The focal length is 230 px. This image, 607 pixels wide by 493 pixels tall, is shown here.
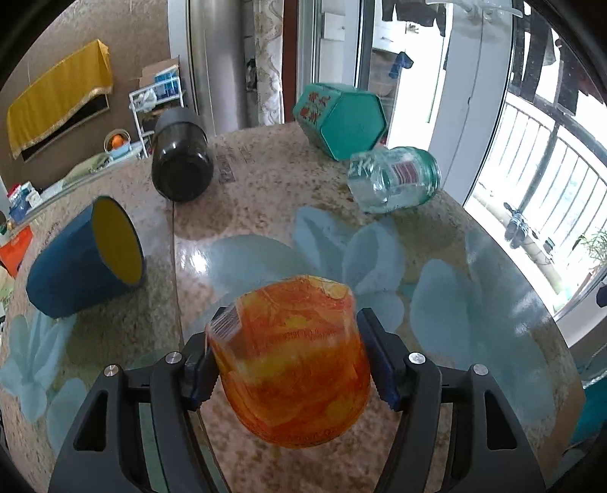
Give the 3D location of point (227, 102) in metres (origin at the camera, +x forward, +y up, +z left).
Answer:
(1.125, 0.889, 0.421)

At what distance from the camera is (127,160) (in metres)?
1.069

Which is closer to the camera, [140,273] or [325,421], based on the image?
[325,421]

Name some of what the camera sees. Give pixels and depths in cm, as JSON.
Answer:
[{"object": "dark cylindrical bottle", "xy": [180, 159], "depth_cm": 18.4}, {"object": "table", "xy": [474, 266], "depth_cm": 17.6}, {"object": "orange-and-yellow cup", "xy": [290, 364], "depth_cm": 7.2}, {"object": "teal hexagonal tin", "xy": [342, 120], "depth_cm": 24.4}]

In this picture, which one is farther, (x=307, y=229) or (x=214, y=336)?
(x=307, y=229)

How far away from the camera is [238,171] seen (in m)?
0.265

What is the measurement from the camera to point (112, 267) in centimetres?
11.9

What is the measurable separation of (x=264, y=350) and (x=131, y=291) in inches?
5.74

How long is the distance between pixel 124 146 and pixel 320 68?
1.308 metres

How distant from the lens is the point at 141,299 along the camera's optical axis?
0.489ft

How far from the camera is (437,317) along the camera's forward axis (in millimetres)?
144

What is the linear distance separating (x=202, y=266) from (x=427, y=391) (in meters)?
0.167

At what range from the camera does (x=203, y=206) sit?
221mm

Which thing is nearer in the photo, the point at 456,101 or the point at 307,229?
the point at 307,229

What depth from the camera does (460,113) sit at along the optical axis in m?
0.396

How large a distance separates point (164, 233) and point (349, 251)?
0.170 meters

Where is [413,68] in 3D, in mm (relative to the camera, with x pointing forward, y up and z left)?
(1180, 1388, -861)

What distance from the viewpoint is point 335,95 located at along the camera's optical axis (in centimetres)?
22.3
